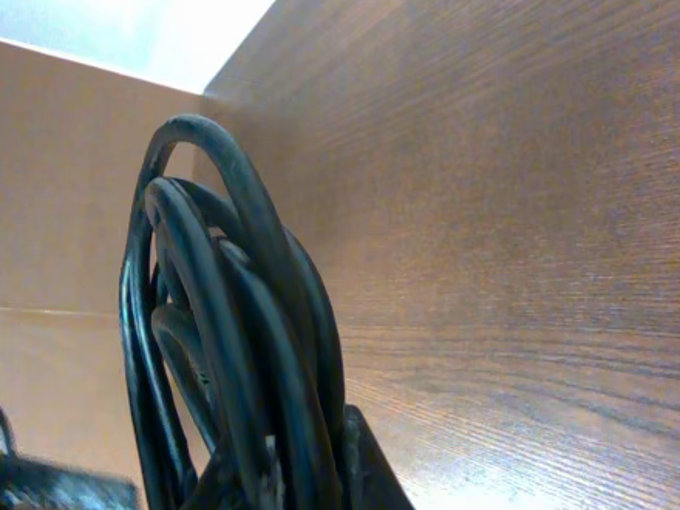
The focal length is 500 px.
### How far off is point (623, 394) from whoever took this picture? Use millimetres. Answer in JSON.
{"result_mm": 206}

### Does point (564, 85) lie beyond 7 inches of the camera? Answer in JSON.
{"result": true}

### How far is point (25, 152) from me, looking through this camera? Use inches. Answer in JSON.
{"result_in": 29.5}

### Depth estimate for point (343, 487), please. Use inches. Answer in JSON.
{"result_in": 2.5}

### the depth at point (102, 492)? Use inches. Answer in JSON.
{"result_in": 7.6}

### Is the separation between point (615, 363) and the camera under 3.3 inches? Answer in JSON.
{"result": false}

